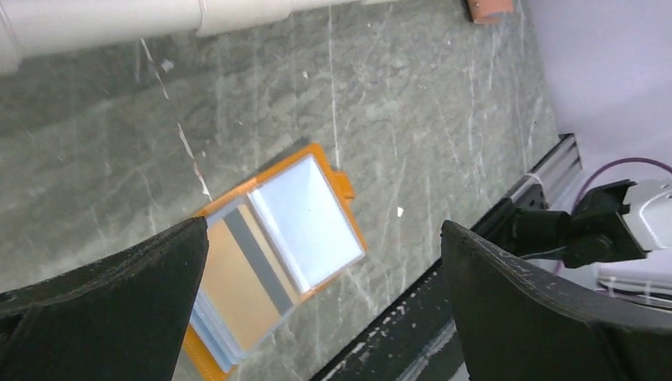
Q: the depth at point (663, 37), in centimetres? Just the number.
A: 56.7
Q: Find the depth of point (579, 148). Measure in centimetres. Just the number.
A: 71.9
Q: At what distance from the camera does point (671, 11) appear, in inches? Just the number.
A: 21.6
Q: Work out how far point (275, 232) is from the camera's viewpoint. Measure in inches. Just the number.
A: 11.5
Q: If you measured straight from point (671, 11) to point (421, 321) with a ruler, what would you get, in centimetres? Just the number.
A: 55.8
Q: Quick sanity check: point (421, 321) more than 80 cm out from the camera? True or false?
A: false
